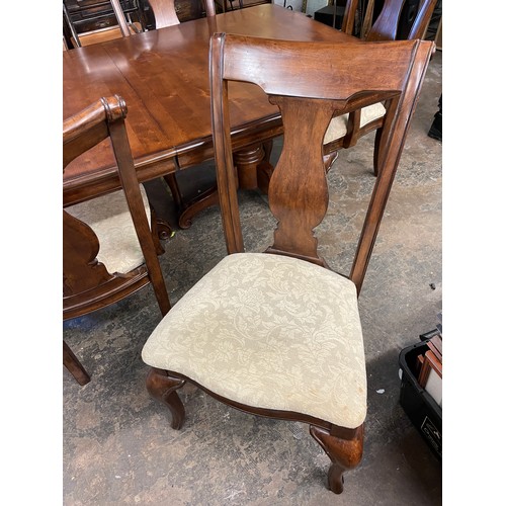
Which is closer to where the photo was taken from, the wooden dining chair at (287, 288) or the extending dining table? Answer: the wooden dining chair
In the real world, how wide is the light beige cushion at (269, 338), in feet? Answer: 1.7 ft
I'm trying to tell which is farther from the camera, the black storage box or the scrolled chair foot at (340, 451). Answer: the black storage box
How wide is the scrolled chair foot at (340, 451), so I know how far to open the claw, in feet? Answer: 0.3 ft
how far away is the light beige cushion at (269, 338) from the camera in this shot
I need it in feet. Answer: 4.3 ft
